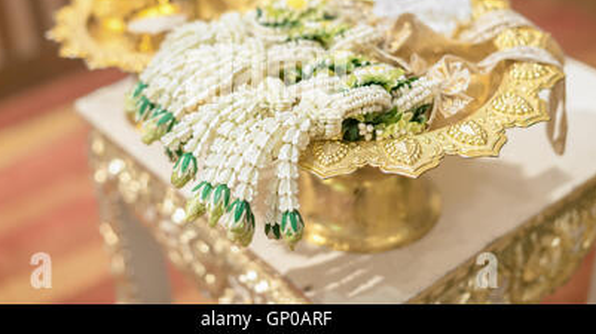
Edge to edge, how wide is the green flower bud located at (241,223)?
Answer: 1.7cm
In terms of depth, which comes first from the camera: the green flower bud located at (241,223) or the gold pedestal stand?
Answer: The green flower bud
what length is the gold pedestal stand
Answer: 10.0cm
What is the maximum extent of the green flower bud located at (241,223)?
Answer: 2.8cm
